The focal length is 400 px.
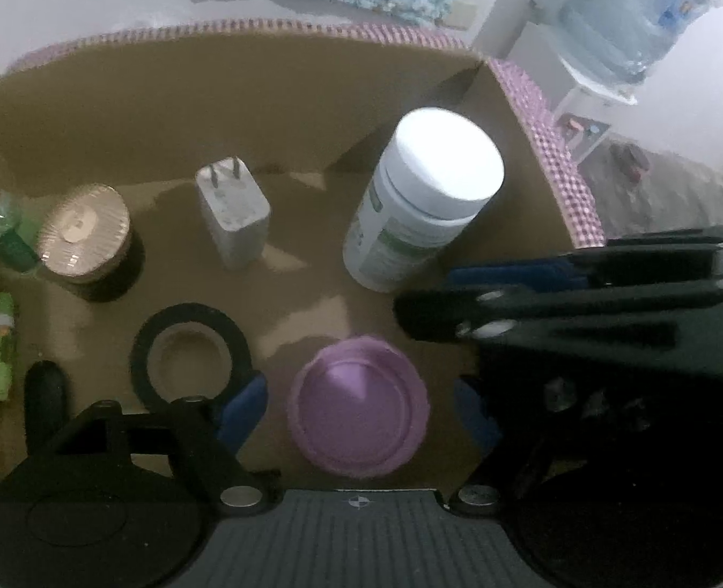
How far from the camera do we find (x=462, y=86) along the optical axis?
20.3 centimetres

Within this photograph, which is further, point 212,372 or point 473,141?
point 212,372

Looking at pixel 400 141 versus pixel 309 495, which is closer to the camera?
pixel 309 495

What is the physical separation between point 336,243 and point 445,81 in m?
0.118

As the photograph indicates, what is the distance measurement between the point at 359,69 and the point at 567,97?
76.6cm

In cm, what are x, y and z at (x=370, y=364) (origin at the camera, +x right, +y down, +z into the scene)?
(0.5, 3.7, 21.1)

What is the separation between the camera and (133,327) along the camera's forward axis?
195mm

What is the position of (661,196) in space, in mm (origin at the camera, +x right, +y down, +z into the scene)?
(1202, -383, 1241)

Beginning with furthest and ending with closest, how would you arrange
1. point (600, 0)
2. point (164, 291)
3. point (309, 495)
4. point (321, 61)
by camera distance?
point (600, 0) > point (164, 291) > point (321, 61) > point (309, 495)

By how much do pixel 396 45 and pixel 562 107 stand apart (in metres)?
0.778

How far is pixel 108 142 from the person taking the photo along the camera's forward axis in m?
0.185

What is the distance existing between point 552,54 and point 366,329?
85.3 centimetres

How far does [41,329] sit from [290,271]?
158 millimetres

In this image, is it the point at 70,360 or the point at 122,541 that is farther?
the point at 70,360

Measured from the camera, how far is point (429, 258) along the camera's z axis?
0.198 m

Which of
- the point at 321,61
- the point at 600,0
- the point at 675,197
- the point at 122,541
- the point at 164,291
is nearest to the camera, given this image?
the point at 122,541

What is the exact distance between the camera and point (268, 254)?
0.760ft

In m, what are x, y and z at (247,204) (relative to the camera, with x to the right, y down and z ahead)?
(-0.056, -0.044, 0.188)

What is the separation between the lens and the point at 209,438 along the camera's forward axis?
82 mm

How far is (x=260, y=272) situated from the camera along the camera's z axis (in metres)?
0.226

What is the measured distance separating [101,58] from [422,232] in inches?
6.93

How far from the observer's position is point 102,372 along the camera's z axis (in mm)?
181

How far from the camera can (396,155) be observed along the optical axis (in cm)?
15.1
